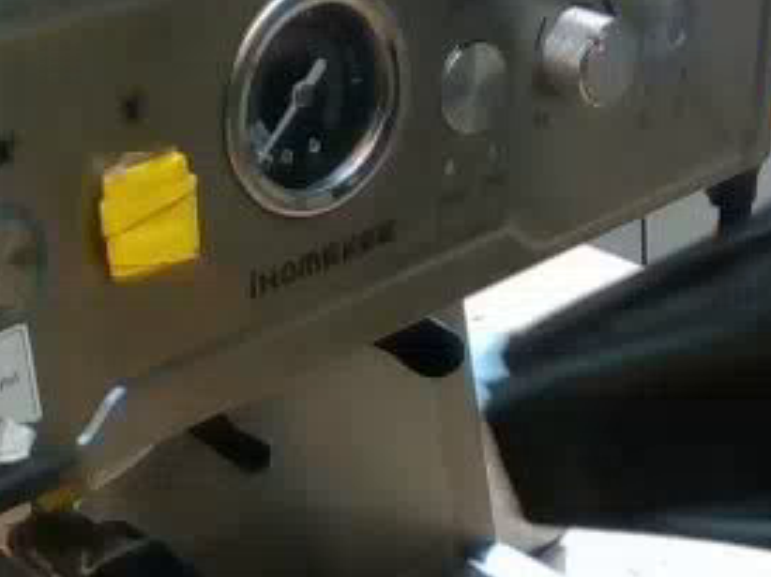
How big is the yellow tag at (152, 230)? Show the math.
Actual span ≈ 2.2 cm
Edge pixels: (142, 157), (158, 274)
Span in the image = √((158 - 142)² + (274 - 157)²) = 118 px
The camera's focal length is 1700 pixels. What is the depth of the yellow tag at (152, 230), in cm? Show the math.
Distance = focal length · actual span / span in the image = 1700 · 2.2 / 118 = 31.7 cm
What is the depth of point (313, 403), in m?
0.508
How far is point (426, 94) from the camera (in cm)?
34.9
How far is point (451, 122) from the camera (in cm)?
35.8
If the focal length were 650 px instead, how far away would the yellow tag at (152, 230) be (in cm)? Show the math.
Distance = focal length · actual span / span in the image = 650 · 2.2 / 118 = 12.1 cm
